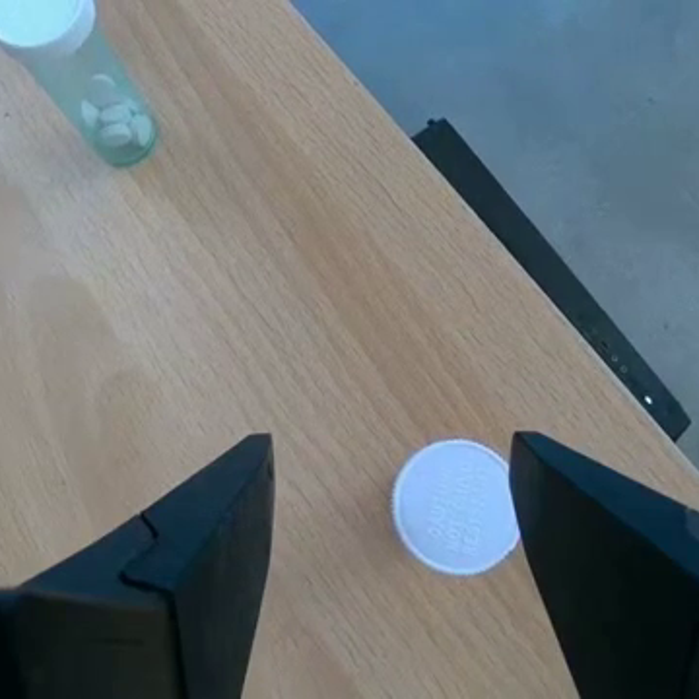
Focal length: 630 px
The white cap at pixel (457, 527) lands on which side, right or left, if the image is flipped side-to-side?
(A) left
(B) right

A

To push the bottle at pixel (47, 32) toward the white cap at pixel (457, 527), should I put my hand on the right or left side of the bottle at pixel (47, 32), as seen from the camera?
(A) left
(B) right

A

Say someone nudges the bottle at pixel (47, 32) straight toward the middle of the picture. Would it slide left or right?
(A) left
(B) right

B

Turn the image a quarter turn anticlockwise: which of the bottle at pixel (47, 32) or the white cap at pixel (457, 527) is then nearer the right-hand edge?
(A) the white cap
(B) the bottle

A

